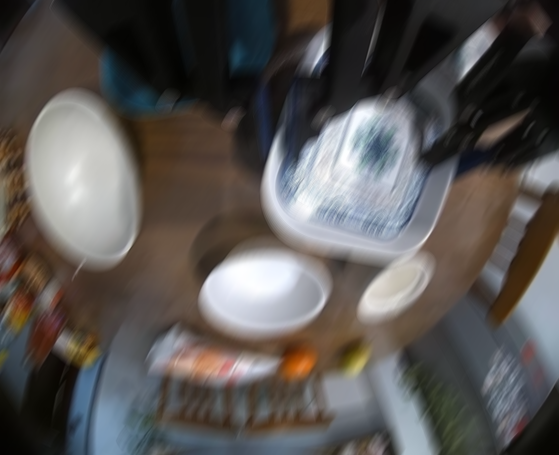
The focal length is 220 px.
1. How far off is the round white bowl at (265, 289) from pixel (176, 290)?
11.3 cm
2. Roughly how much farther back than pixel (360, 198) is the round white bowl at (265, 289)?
8.5 cm
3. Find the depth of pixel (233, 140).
16.1 cm
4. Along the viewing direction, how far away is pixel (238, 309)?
21.3 cm
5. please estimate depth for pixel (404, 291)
20.6 cm
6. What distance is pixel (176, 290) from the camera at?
23.6 cm
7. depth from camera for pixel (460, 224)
24.1 cm
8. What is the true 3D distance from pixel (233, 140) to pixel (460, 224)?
32.6 cm
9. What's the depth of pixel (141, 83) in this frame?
5.3 cm
